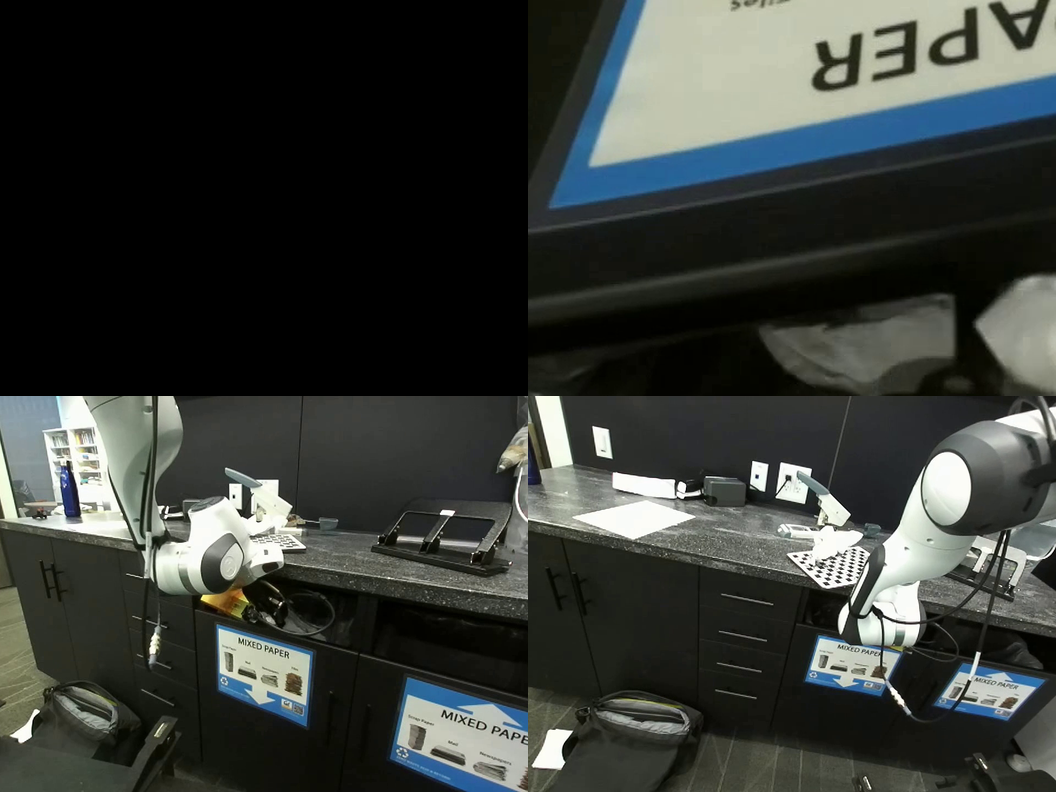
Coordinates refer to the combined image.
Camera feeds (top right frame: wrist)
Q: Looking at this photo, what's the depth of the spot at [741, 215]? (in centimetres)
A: about 19.2cm
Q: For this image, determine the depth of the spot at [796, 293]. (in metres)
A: about 0.181m
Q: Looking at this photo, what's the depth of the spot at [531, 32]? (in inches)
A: about 10.9in
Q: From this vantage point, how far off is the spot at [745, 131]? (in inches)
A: about 8.2in
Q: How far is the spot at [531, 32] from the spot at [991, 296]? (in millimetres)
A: about 170mm
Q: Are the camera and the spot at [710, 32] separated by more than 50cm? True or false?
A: false
